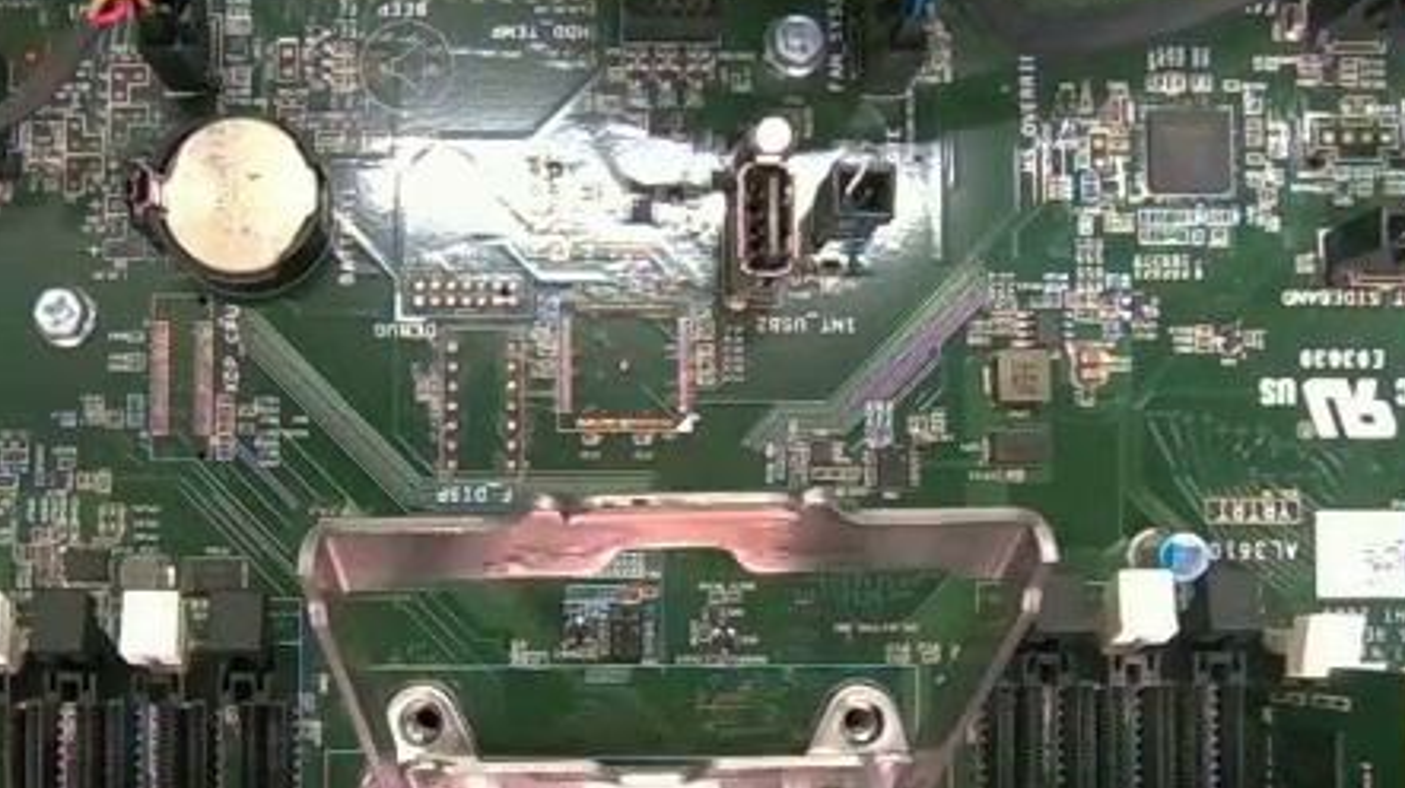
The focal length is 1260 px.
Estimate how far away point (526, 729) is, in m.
0.163
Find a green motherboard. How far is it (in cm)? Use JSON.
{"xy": [618, 281], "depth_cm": 16.5}
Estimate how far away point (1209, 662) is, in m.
0.150
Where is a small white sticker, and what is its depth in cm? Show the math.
Location: (1362, 551)
Opposite edges: (1365, 509), (1365, 598)
Span in the image = 598 − 509 = 89 px
True span ≈ 1.2 cm
Depth = focal length × true span / span in the image = 1260 × 1.2 / 89 = 17.0 cm
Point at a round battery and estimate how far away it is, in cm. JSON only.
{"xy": [243, 195], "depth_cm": 15.9}
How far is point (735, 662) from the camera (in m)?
0.163
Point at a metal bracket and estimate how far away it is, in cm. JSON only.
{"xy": [675, 535], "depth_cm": 16.3}
